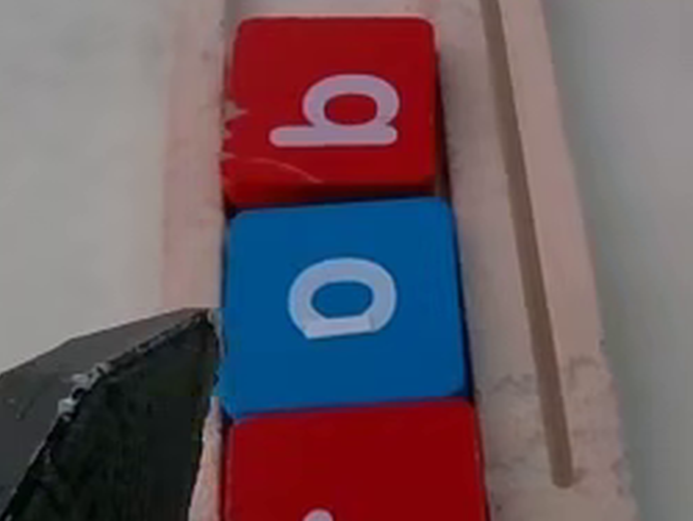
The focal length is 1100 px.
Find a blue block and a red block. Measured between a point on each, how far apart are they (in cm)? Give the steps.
Blue block: at (345, 317), depth ~ 14.9 cm
Red block: at (331, 98), depth ~ 16.6 cm
Difference across the image ~ 3.3 cm
Depth difference = 16.6 - 14.9 = 1.7 cm
Straight-line distance = sqrt(difference across the image**2 + depth difference**2) = sqrt(3.3**2 + 1.7**2) = 3.7 cm
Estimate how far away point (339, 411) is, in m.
0.142
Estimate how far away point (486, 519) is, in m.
0.136
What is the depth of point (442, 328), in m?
0.148
